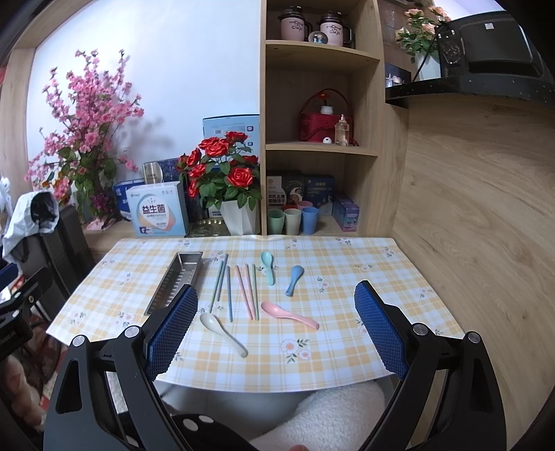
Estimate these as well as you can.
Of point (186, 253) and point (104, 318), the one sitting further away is point (186, 253).
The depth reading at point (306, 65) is 72 cm.
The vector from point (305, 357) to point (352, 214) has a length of 67 cm.
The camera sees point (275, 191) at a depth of 96 cm.
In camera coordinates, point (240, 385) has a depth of 33 cm.
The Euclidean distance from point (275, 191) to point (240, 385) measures 79 cm.
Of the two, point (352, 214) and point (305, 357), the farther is point (352, 214).
